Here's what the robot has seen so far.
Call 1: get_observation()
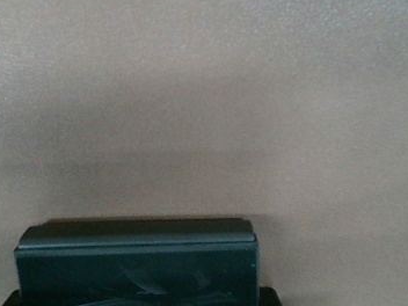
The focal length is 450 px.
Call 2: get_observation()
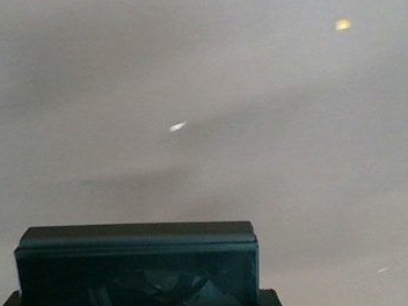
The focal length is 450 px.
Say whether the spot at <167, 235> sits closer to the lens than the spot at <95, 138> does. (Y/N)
Y
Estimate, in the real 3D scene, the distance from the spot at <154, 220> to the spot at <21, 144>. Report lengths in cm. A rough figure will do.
7 centimeters
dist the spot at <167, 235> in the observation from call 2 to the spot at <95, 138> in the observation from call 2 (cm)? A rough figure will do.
9 centimeters
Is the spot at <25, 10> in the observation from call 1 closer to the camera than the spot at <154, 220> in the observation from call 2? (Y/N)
Y
